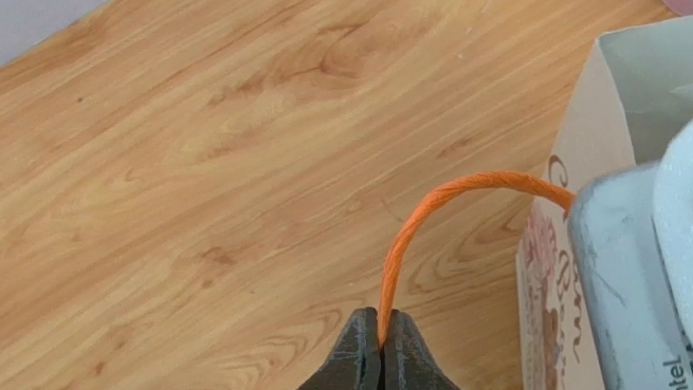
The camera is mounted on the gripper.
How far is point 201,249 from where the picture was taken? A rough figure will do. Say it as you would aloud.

Fifty centimetres.

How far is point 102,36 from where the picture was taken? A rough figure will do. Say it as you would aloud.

Fifty-seven centimetres.

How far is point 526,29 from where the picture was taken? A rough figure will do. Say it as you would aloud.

Fifty centimetres.

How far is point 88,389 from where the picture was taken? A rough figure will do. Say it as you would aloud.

Forty-eight centimetres.

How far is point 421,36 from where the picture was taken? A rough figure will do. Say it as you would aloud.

Fifty-one centimetres.

